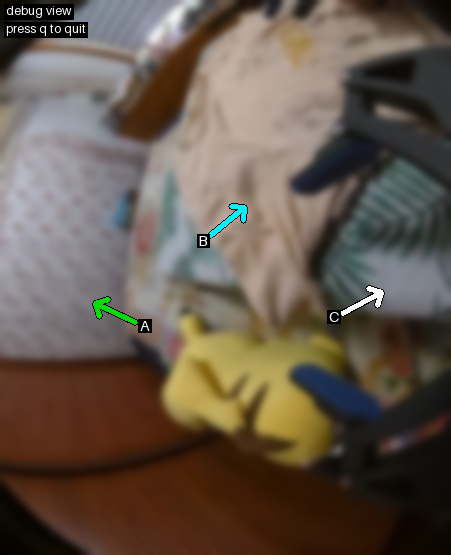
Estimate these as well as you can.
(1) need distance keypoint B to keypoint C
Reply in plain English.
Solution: approx 139 mm
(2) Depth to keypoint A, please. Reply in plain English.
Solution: That's 1743 mm.
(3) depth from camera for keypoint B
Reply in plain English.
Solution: About 195 mm.
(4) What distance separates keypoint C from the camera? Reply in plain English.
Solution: Depth: 113 mm.
